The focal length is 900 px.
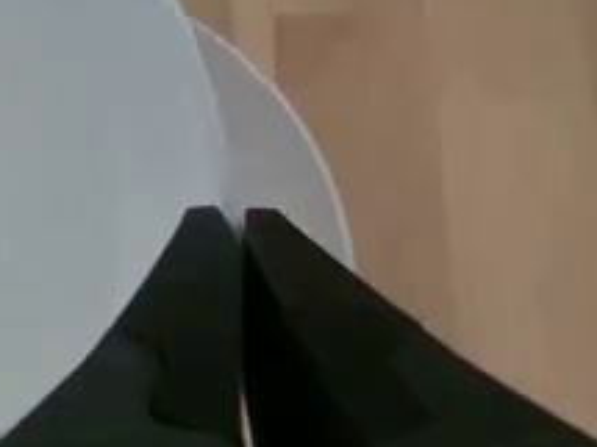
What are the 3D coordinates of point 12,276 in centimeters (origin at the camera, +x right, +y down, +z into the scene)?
(-4.4, 0.8, 13.4)

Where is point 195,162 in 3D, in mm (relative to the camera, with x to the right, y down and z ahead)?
(-13, -8, 114)

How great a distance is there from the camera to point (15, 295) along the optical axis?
0.134m

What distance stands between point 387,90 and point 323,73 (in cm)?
2.0

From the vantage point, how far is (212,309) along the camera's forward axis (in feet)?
0.264

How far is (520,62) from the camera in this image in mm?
295

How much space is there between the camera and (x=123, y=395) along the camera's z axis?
0.210 feet

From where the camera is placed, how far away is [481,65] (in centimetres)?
29.3

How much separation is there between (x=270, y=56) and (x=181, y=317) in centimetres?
21.7

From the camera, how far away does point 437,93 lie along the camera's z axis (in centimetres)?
28.9

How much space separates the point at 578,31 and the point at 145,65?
0.712ft

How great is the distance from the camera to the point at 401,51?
0.291m

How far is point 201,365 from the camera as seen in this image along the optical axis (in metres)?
0.070

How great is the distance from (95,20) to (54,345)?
0.050 m

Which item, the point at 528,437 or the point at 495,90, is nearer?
the point at 528,437

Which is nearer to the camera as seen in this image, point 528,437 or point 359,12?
point 528,437

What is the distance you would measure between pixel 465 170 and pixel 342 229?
1.73 inches

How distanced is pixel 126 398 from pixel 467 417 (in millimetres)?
23

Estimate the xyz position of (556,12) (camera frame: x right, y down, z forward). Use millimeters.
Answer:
(81, -68, 301)

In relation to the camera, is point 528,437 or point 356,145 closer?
point 528,437

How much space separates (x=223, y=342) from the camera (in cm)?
7.4
